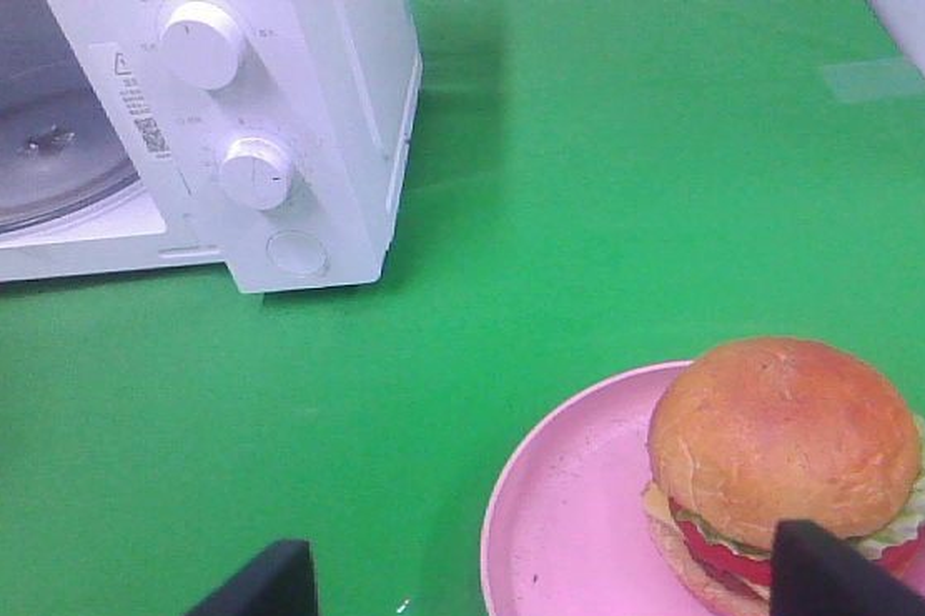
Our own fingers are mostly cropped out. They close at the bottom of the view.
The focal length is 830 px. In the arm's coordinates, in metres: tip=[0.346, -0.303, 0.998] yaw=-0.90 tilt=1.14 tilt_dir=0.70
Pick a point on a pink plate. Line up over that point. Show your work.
Pink plate: pixel (581, 615)
Going straight down, the gripper lands: below the picture
Gap right in the picture ≈ 0.015 m
Gap up in the picture ≈ 0.125 m
Picture right, in the arm's axes = (cos(yaw), sin(yaw)) = (cos(-0.90), sin(-0.90)) = (0.622, -0.783)
Picture up, in the arm's axes = (-sin(yaw), cos(yaw)) = (0.783, 0.622)
Move = gap right × picture right + gap up × picture up = 0.015 × (0.622, -0.783) + 0.125 × (0.783, 0.622) = (0.107, 0.066) m
New position = tip + move = (0.346, -0.303) + (0.107, 0.066) = (0.453, -0.237) m
Distance to move = √(0.107² + 0.066²) = 0.126 m
Lined up before moving (within 0.02 m)? 0.126 ≥ 0.02, so no
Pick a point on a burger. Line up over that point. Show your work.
Burger: pixel (781, 440)
Going straight down, the gripper lands: below the picture
Gap right in the picture ≈ 0.094 m
Gap up in the picture ≈ 0.147 m
Picture right, in the arm's axes = (cos(yaw), sin(yaw)) = (cos(-0.90), sin(-0.90)) = (0.622, -0.783)
Picture up, in the arm's axes = (-sin(yaw), cos(yaw)) = (0.783, 0.622)
Move = gap right × picture right + gap up × picture up = 0.094 × (0.622, -0.783) + 0.147 × (0.783, 0.622) = (0.174, 0.018) m
New position = tip + move = (0.346, -0.303) + (0.174, 0.018) = (0.520, -0.285) m
Distance to move = √(0.174² + 0.018²) = 0.175 m
Lined up before moving (within 0.02 m)? 0.175 ≥ 0.02, so no
